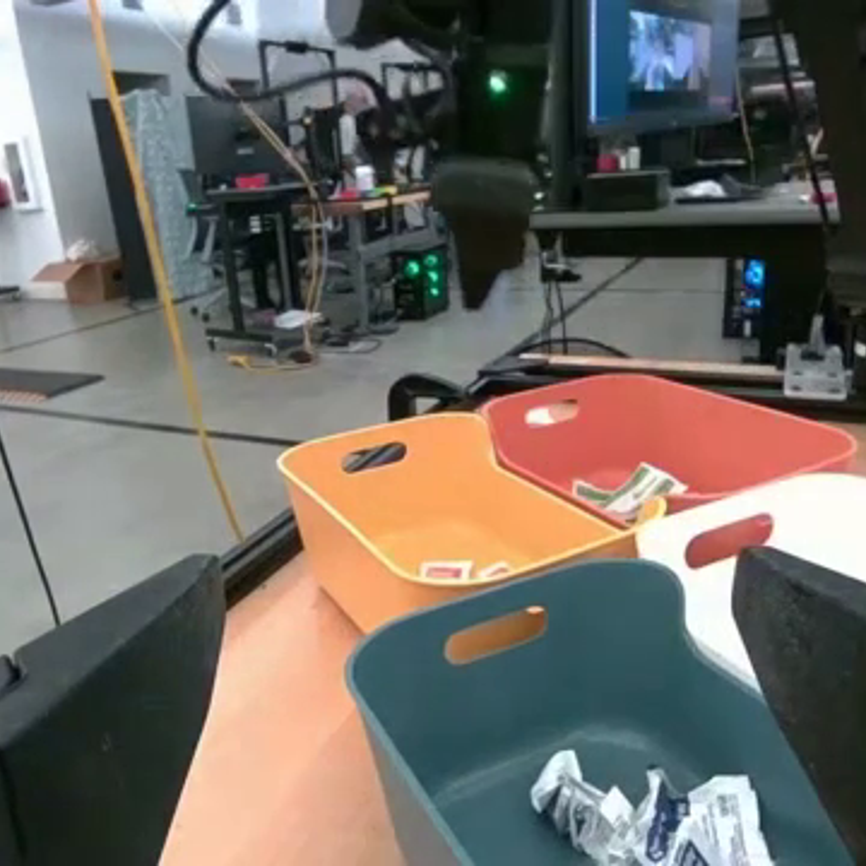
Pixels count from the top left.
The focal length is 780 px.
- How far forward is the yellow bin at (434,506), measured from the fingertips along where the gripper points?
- Approx. 39.8 cm.
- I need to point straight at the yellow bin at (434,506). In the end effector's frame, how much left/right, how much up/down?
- Right: 1.1 cm, down: 17.2 cm.
